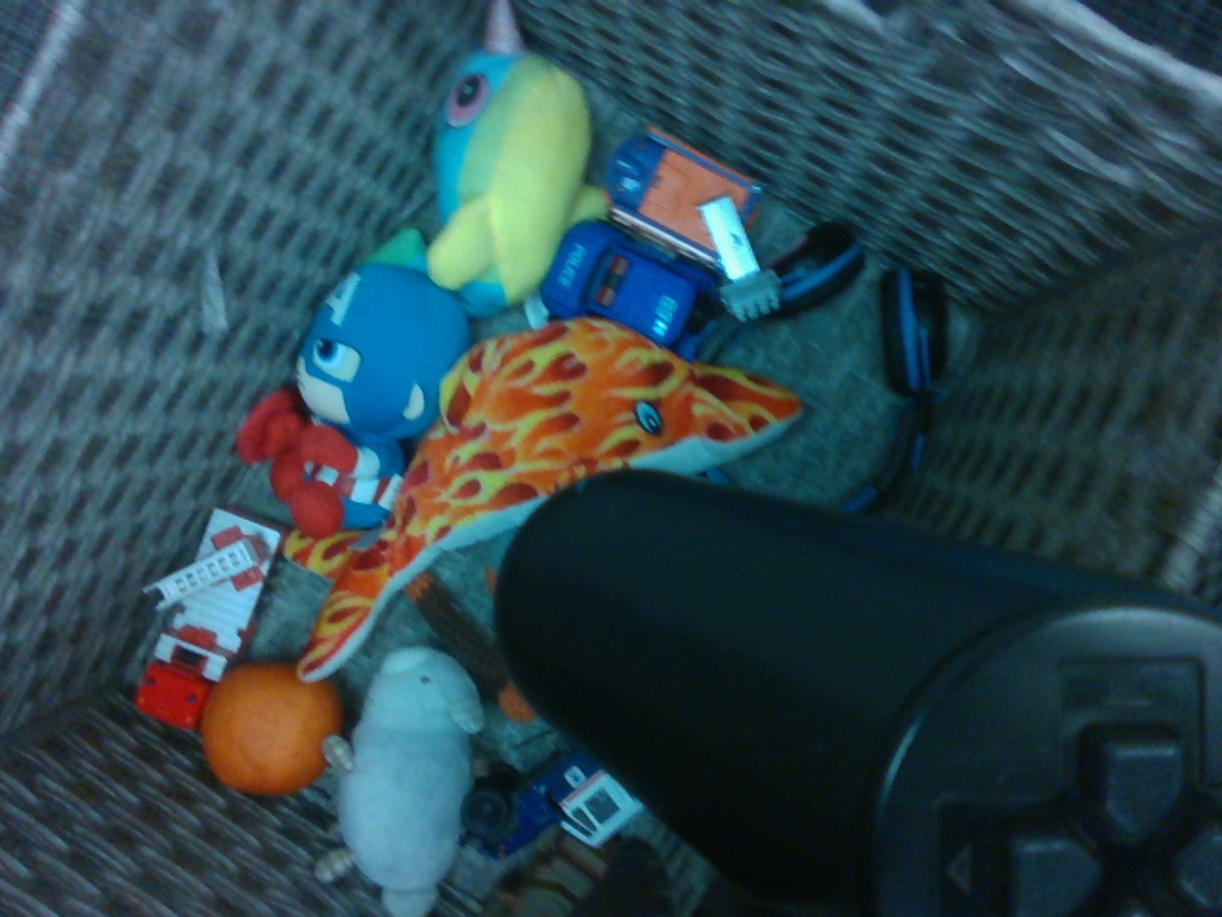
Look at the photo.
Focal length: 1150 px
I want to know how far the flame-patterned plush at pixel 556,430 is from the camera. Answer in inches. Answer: ~23.8 inches
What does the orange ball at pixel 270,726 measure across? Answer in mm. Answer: ~71 millimeters
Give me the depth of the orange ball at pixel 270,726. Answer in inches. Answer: ~25.2 inches
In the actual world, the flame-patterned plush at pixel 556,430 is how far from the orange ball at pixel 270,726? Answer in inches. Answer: ~9.1 inches
